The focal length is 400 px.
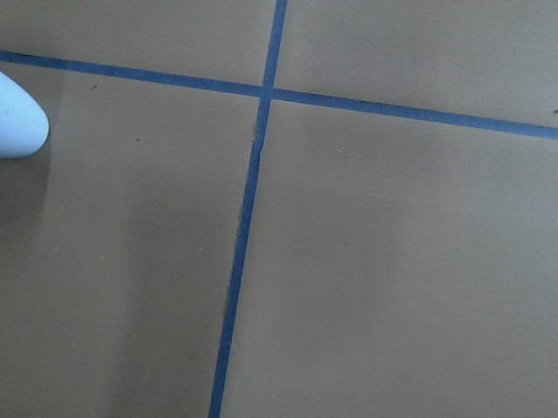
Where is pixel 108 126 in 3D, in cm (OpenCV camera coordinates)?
(-15.9, -7.5, 37.4)

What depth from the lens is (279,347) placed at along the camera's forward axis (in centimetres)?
35.9

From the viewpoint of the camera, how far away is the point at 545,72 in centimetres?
36.6

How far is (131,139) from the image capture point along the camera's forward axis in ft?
1.222

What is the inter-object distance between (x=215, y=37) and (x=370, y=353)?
321 millimetres

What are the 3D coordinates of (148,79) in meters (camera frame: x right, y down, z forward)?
(-0.122, -0.119, 0.375)

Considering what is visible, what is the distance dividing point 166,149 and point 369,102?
0.625 ft

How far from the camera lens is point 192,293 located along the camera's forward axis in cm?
36.4

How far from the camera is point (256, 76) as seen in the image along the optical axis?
1.221 feet

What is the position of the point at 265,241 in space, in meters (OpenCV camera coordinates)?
(-0.013, 0.031, 0.365)

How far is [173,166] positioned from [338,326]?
0.209 m

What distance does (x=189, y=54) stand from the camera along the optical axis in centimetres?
37.5

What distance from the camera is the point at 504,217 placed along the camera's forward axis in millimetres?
361

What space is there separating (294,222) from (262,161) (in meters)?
0.063

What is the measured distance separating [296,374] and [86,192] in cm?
25.2

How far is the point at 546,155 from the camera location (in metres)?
0.362

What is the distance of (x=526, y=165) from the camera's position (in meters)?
0.362

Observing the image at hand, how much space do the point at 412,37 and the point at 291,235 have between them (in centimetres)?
21.3
